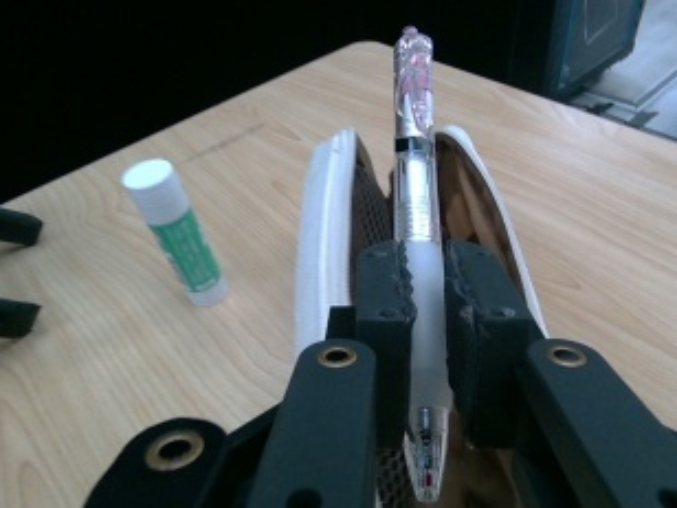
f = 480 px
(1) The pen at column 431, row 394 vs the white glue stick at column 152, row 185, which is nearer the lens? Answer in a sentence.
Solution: I'd say the pen.
